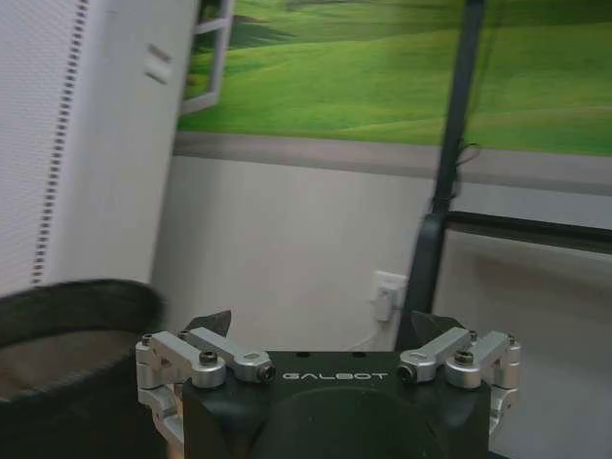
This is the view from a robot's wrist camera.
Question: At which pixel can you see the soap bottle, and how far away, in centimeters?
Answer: can't see any soap bottle

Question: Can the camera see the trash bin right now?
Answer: yes

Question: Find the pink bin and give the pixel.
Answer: not visible

